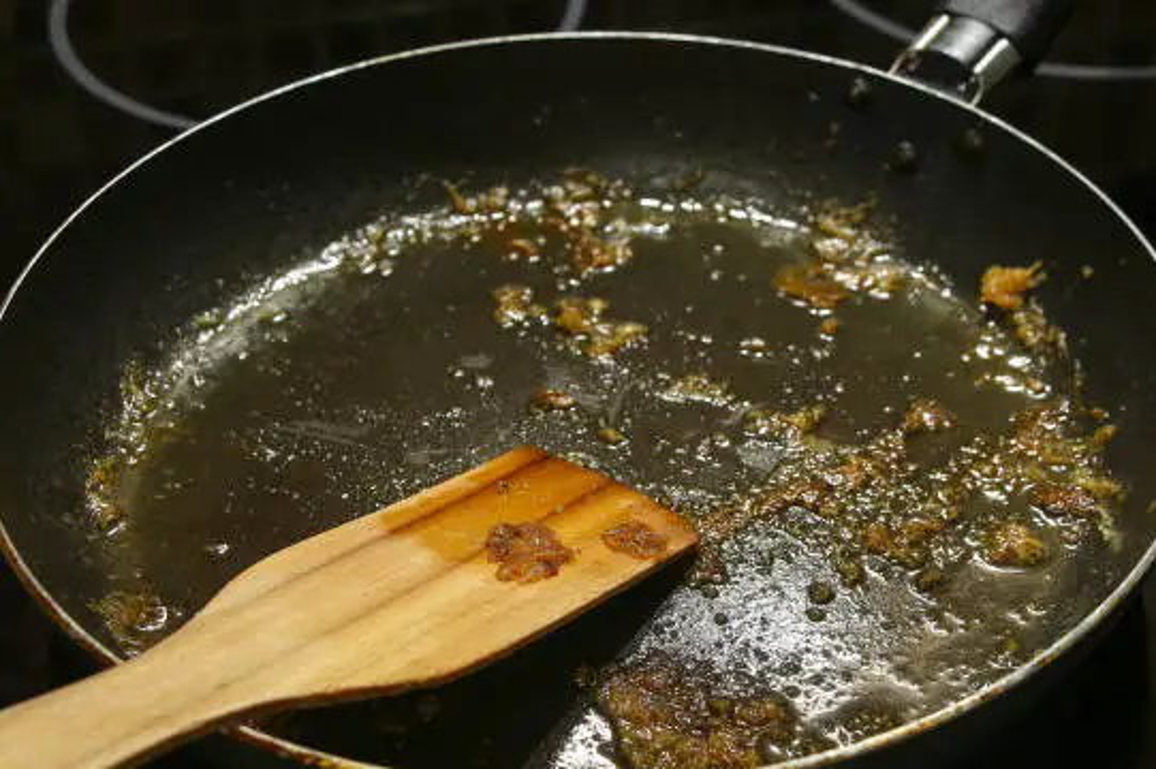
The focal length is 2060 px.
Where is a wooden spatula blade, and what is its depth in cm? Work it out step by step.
Position in the image: (441, 577)
Endpoints: (197, 629), (680, 518)
Apparent size = √((680 − 197)² + (629 − 518)²) = 496 px
True size ≈ 9.5 cm
Depth = focal length × true size / apparent size = 2060 × 9.5 / 496 = 39.5 cm
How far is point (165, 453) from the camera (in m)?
0.457
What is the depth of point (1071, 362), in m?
0.479
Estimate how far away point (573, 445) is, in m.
0.458
